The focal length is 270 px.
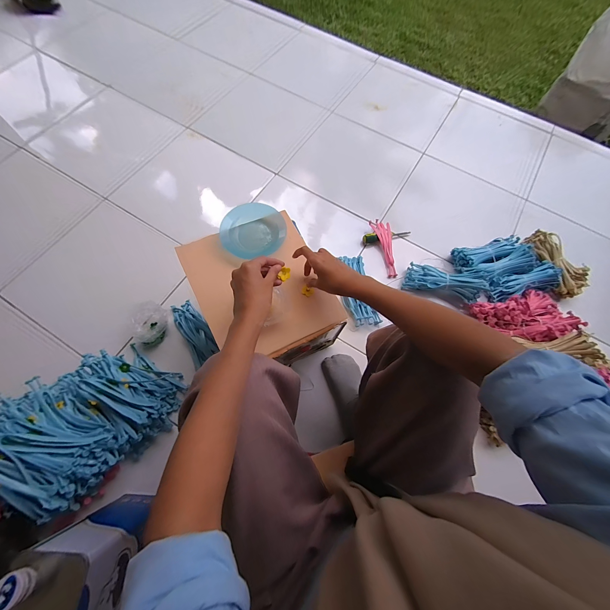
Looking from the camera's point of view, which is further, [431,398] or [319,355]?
[319,355]

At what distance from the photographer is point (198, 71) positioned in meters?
1.058

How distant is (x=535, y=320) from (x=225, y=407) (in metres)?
0.752

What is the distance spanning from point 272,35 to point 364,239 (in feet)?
3.544

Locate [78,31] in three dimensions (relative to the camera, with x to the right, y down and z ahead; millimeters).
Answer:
(-1078, -1303, 1269)

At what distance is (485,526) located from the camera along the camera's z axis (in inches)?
6.93

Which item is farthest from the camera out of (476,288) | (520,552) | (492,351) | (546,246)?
(546,246)

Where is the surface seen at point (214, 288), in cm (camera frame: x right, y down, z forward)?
(-17.2, -3.2, 50.6)

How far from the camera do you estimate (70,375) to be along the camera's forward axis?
56.2cm

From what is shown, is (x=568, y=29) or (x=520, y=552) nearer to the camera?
(x=520, y=552)

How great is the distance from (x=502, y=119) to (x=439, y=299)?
0.806 meters

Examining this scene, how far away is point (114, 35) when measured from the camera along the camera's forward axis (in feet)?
4.075

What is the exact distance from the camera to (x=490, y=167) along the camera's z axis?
3.721 feet

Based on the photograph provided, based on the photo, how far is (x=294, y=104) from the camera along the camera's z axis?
1047 millimetres

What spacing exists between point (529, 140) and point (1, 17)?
85.73 inches

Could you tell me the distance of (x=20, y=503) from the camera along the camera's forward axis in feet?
1.542

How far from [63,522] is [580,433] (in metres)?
0.860

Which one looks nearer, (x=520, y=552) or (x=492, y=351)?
(x=520, y=552)

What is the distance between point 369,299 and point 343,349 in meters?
0.357

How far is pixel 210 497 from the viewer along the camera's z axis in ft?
0.743

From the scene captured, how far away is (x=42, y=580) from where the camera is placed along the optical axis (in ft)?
1.152

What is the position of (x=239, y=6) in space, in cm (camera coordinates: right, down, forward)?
(-29.8, -135.8, 120.9)

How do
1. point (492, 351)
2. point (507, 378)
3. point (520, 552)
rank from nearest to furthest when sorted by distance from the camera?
point (520, 552) → point (507, 378) → point (492, 351)
